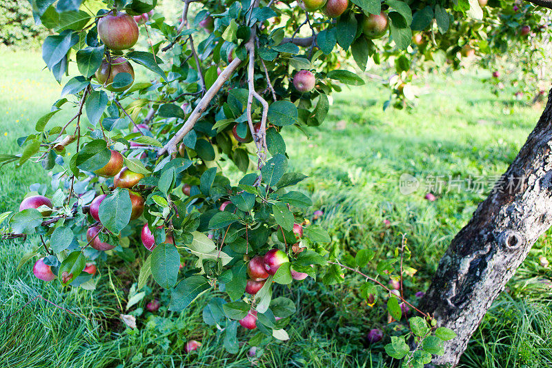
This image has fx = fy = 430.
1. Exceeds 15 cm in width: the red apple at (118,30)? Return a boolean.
False
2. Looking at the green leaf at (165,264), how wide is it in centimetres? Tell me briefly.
Maybe 4.8 cm.
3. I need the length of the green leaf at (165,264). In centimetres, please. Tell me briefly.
About 7.7 cm, I think.
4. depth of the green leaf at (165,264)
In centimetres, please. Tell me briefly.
73.1 cm, roughly.
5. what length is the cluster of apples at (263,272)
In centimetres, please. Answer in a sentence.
It's 23.0 cm long.
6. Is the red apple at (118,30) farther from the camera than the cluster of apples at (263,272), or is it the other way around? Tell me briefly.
The cluster of apples, I'd say.
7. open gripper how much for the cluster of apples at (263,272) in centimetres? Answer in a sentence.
That'd be about 11.8 cm.
